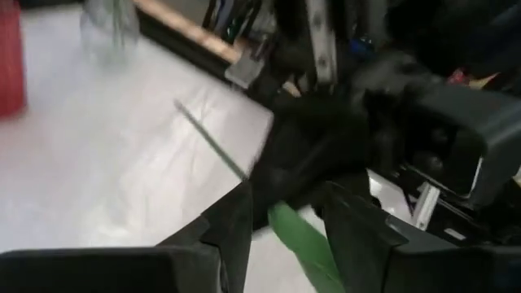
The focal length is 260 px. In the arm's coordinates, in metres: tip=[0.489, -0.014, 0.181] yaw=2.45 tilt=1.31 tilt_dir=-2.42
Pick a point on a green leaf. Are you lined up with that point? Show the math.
Green leaf: at (303, 245)
Where the gripper would land if lowered vertically: (267, 217)
Gap right in the image ≈ 0.011 m
Gap up in the image ≈ -0.014 m
Image right, in the arm's axes = (cos(yaw), sin(yaw)) = (cos(2.45), sin(2.45)) = (-0.770, 0.638)
Image up, in the arm's axes = (-sin(yaw), cos(yaw)) = (-0.638, -0.770)
Move = gap right · image right + gap up · image up = 0.011 · (-0.770, 0.638) + (-0.014) · (-0.638, -0.770) = (0.000, 0.018) m
New position = tip + move = (0.489, -0.014) + (0.000, 0.018) = (0.489, 0.004) m
Distance to move = √(0.000² + 0.018²) = 0.018 m
Lined up (within 0.02 m)? 0.018 < 0.02, so yes
